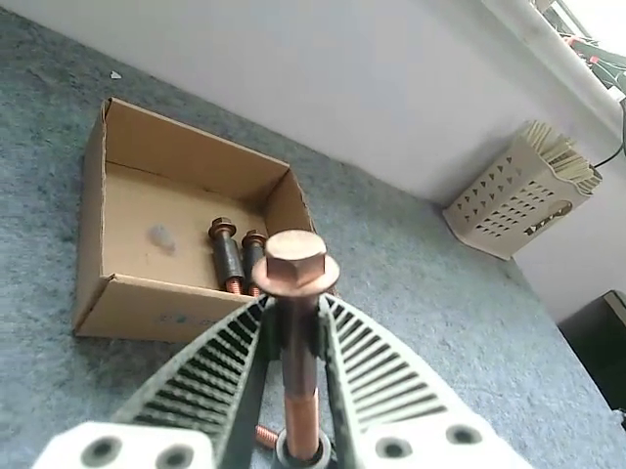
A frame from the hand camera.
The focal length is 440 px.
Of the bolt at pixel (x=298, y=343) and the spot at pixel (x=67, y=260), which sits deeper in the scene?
The spot at pixel (x=67, y=260).
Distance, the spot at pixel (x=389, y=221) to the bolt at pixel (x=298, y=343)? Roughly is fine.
Roughly 45 cm.
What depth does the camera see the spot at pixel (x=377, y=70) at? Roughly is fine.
Roughly 49 cm.
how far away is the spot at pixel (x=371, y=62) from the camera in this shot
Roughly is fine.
Roughly 48 cm.
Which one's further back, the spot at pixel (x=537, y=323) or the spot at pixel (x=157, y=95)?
The spot at pixel (x=537, y=323).
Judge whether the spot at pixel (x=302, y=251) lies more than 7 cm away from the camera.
Yes.
